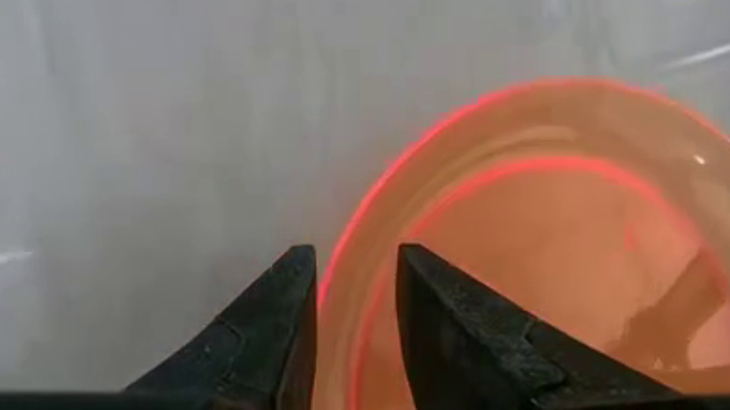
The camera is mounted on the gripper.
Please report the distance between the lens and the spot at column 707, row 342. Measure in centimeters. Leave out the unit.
20.3
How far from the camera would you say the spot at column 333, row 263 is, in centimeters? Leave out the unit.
15.2
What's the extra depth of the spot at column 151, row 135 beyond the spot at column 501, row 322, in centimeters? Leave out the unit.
6.5
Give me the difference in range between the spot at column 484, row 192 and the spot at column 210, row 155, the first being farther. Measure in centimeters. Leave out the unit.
2.7
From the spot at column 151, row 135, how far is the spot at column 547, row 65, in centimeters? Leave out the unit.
12.6
